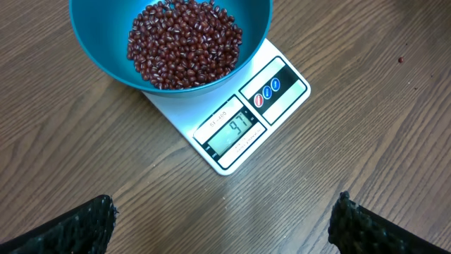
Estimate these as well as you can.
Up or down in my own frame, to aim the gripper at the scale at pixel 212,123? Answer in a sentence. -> To aim directly at the scale at pixel 212,123, the end effector must shift, in its own frame, down.
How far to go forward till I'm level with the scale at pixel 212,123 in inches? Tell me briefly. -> Estimated 6.3 in.
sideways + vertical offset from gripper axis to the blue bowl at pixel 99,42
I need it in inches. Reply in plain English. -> 4.4 in to the left and 2.0 in up in the end effector's frame.
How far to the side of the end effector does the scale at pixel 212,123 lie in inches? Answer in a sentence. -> That's 0.6 in to the left.
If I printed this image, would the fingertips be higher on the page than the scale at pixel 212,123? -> No.
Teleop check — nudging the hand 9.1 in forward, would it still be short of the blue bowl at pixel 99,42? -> no
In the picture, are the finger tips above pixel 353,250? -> Yes.
